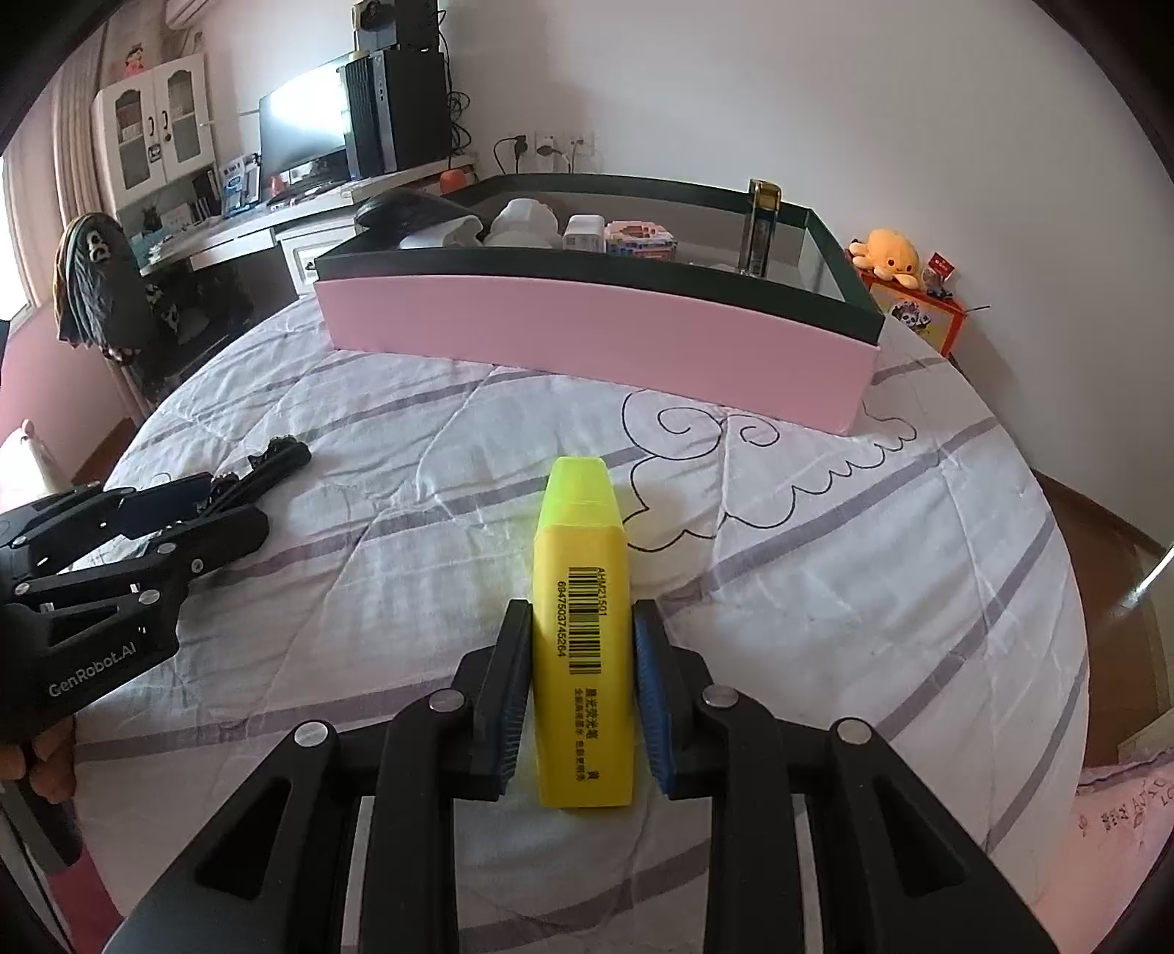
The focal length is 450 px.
The yellow highlighter — depth?
[1] 20 cm
[2] 9 cm
Answer: [2] 9 cm
How wide is the yellow highlighter where the fingers would close on it?
[1] 11 cm
[2] 7 cm
[3] 4 cm
[4] 2 cm
Answer: [4] 2 cm
